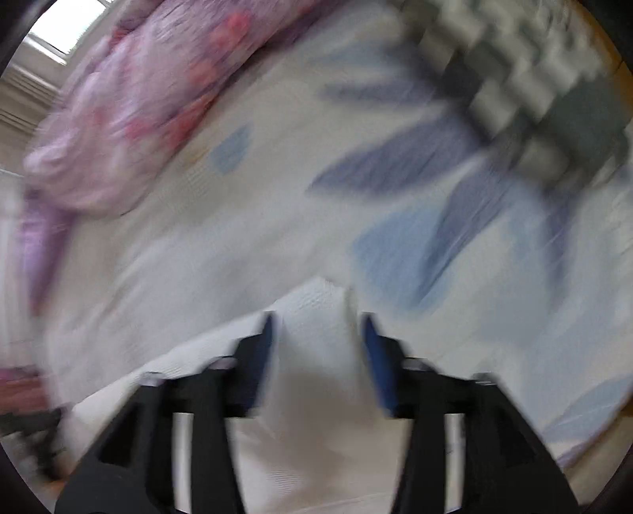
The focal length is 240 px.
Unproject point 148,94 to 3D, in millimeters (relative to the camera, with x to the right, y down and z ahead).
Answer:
(-233, -230, 222)

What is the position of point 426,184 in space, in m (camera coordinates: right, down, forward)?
(0.103, -0.070, 0.204)

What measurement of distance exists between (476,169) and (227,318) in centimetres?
29.2

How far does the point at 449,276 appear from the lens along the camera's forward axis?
18.6 cm

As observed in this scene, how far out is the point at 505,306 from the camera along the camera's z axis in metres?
0.17

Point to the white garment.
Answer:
[316, 312]

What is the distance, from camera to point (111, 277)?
12.84 inches

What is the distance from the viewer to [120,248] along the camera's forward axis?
324 mm

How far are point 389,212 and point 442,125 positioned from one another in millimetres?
120

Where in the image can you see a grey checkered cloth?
(533, 79)

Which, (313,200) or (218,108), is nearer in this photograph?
(313,200)

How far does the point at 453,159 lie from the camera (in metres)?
0.20

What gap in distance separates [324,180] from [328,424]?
225 mm

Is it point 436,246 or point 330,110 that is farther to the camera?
point 330,110

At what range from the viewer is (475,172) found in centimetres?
19.0

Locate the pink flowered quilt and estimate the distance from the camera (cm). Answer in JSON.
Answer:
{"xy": [138, 99], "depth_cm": 22.9}

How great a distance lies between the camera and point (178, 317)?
256mm

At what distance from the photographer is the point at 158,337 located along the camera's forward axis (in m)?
0.27

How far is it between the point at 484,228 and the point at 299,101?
251 mm
